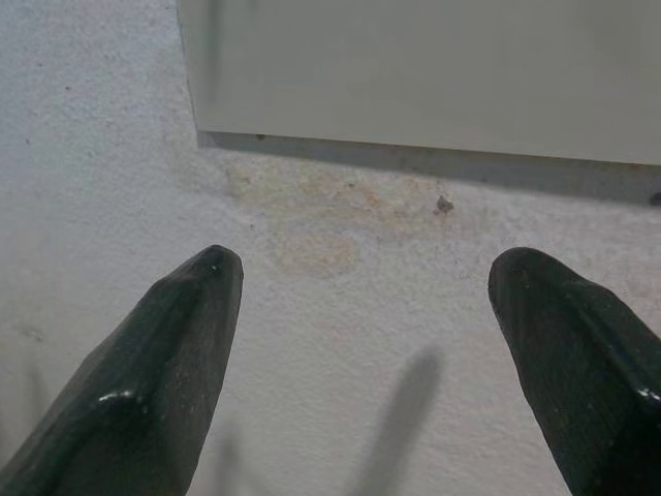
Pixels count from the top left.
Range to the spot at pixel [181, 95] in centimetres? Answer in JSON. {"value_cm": 15.2}
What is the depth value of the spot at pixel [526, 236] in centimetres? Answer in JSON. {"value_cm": 11.9}
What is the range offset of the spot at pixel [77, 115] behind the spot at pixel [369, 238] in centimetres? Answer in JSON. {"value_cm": 3.7}
